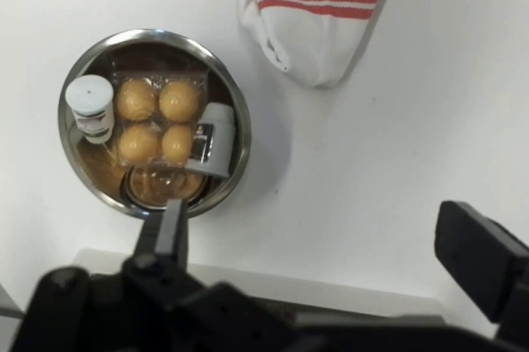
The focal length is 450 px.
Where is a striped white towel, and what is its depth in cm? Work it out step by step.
Pixel: (316, 32)
Endpoints: (238, 16), (375, 16)
Apparent size = 375 − 238 = 137 px
Real size ≈ 13.2 cm
Depth = focal length × real size / apparent size = 450 × 13.2 / 137 = 43.4 cm
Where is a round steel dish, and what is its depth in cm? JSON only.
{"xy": [245, 131], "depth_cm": 46.6}
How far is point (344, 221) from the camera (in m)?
0.536
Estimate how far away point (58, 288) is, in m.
0.102
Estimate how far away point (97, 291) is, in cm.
10.9
